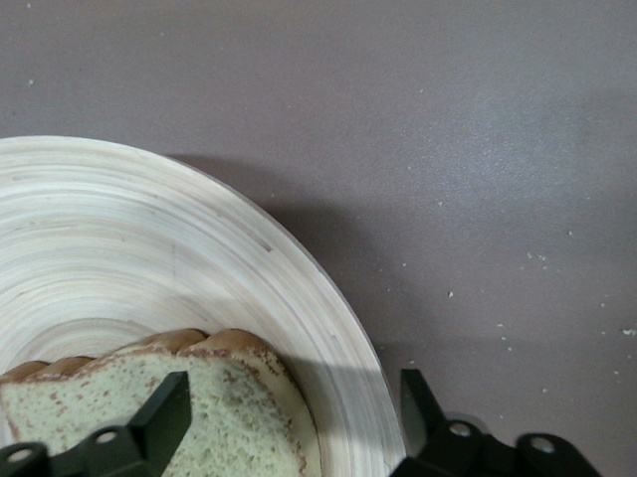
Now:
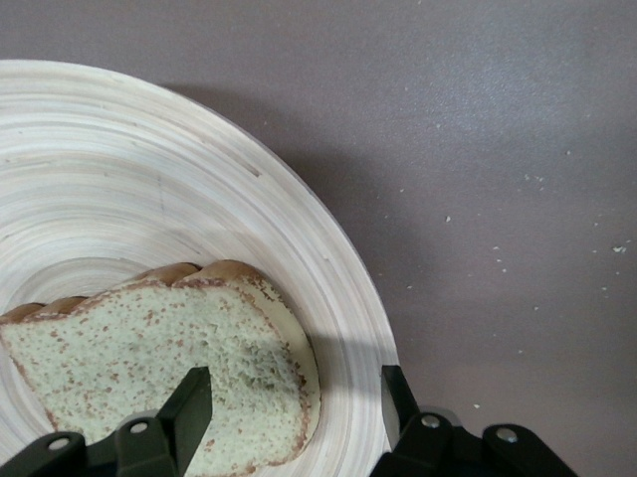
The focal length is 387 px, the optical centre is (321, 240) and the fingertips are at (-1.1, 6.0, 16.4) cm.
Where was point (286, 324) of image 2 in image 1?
[289, 400]
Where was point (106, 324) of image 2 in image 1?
[106, 389]
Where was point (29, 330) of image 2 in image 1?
[29, 390]
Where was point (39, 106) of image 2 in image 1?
[67, 176]
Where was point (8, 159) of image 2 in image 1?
[33, 221]
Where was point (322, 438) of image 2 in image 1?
out of view
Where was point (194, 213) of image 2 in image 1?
[205, 281]
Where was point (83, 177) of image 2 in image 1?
[101, 241]
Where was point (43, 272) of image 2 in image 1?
[51, 330]
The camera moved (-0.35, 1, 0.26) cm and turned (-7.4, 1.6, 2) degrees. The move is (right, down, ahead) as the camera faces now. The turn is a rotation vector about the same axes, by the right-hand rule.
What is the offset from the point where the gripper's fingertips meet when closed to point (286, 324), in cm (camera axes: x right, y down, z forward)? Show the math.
Same point in image 1: (289, 400)
Lens distortion: small
Without the rotation = (289, 400) rotated by (7.4, -1.6, -2) degrees = (284, 346)
Parallax in y = 346 - 324 = 22 px
Pixels from centre = 346 - 240 = 106 px
Depth = (focal length * move down - pixels from centre * move ahead) / parallax = (387 * 1 - 106 * 0.26) / 22 = (387 - 27.56) / 22 = 359.44 / 22 = 16.3 cm
Right of the camera = (x - centre x) * depth / focal length = (286 - 321) * 16.3 / 387 = -1.5 cm
Down from the camera = (y - centre y) * depth / focal length = (324 - 240) * 16.3 / 387 = 3.5 cm
From the fingertips = (right, down, depth) - fingertips = (-1.5, 3.5, 16.3) - (-1.1, 6.0, 16.4) = (-0.4, -2.5, -0.1) cm
Between the fingers? no
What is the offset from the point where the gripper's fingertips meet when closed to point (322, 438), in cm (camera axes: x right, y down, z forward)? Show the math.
Same point in image 1: out of view, so can't triangulate
Depth by eye ≈ 19.4 cm
Right of the camera ≈ 0.1 cm
Down from the camera ≈ 10.1 cm
From the fingertips = (right, down, depth) - fingertips = (0.1, 10.1, 19.4) - (-1.1, 6.0, 16.4) = (1.2, 4.1, 3.0) cm
Between the fingers? no
